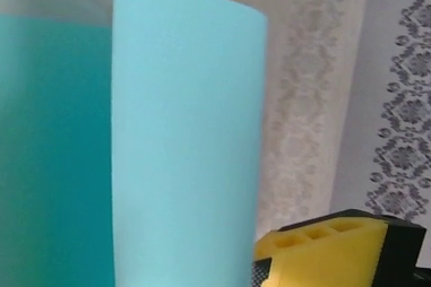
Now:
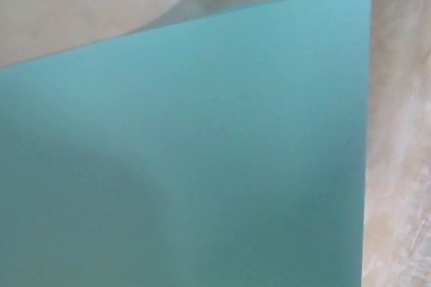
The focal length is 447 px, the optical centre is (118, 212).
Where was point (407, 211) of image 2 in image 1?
hidden
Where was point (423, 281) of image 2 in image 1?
out of view
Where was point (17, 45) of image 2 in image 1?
out of view
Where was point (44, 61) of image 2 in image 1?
out of view
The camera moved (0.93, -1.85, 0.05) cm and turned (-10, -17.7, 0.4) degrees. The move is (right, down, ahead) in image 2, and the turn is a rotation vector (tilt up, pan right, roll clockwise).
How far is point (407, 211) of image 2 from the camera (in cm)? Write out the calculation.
Match in image 1: hidden, so can't triangulate
Depth by eye ≈ 21.3 cm
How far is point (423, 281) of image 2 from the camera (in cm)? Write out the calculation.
Match in image 1: out of view, so can't triangulate
Depth by eye ≈ 28.1 cm
